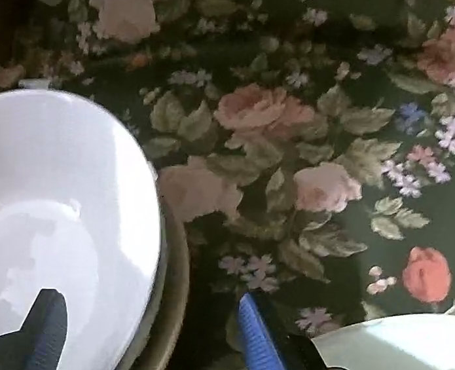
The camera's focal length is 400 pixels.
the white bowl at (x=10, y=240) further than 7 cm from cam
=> yep
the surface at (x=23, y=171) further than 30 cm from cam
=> nope
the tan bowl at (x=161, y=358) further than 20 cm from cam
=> nope
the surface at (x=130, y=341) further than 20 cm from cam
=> nope
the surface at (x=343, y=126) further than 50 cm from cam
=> nope
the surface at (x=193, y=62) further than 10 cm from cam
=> yep
